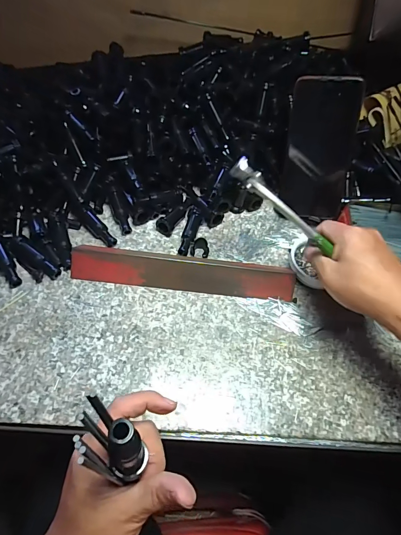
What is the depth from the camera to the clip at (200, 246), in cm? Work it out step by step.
Edge pixels: (202, 237), (202, 258)
Real size across the line of sight ≈ 2.5 cm
Apparent size = 258 − 237 = 21 px
Focal length ≈ 340 px
Distance = focal length × real size / apparent size = 340 × 2.5 / 21 = 40.5 cm
